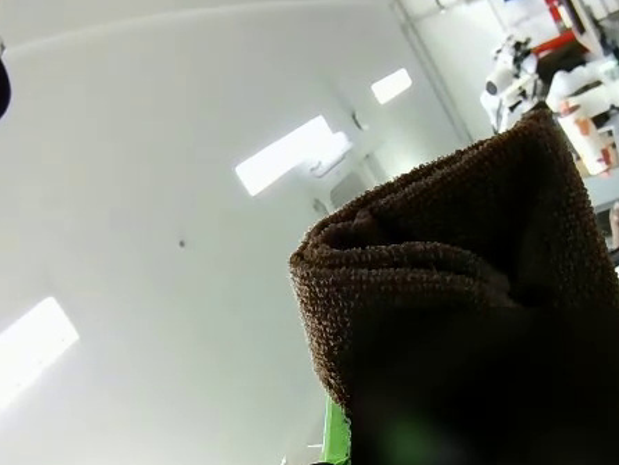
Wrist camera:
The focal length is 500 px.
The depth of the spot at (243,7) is 3.15 metres.
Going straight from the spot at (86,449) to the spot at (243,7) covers 2.79 metres.
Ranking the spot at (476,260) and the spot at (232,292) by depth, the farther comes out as the spot at (232,292).
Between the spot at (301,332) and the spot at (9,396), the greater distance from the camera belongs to the spot at (301,332).
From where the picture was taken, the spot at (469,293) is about 0.11 metres away.
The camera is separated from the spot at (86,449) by 1.51 metres.
